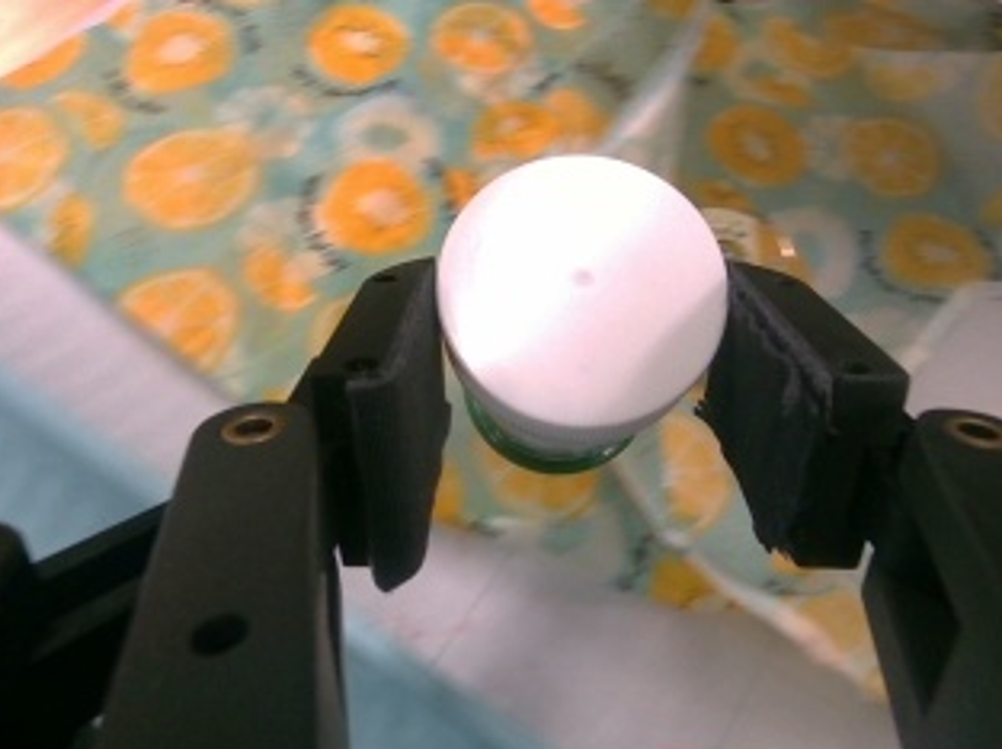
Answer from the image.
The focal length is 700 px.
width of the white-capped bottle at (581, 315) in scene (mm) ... 38
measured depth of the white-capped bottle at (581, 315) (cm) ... 9
